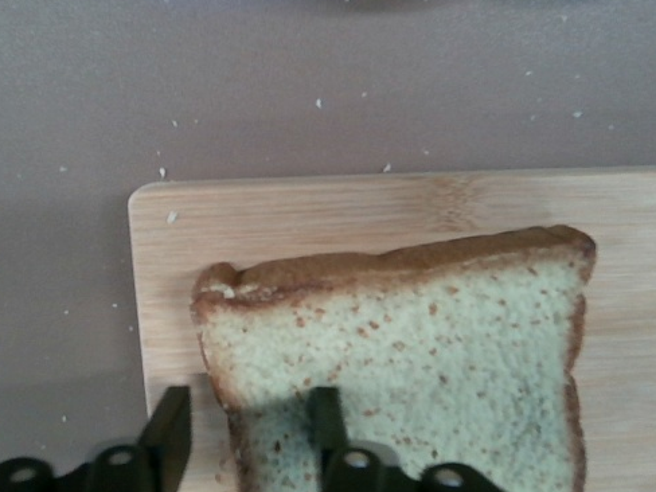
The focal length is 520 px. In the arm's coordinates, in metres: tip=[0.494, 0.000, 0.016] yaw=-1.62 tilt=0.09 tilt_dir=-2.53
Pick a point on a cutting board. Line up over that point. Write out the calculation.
Cutting board: at (643, 374)
Spot straight below the gripper: (252, 418)
Error right in the image ≈ 0.134 m
Error up in the image ≈ 0.005 m
Image right, in the arm's axes = (cos(yaw), sin(yaw)) = (cos(-1.62), sin(-1.62)) = (-0.049, -0.999)
Image up, in the arm's axes = (-sin(yaw), cos(yaw)) = (0.999, -0.049)
Move = error right · image right + error up · image up = 0.134 · (-0.049, -0.999) + 0.005 · (0.999, -0.049) = (-0.002, -0.134) m
Goal = tip + move = (0.494, 0.000) + (-0.002, -0.134) = (0.492, -0.134) m
Distance to move = √((-0.002)² + (-0.134)²) = 0.134 m
Lined up before moving (within 0.02 m)? 0.134 ≥ 0.02, so no
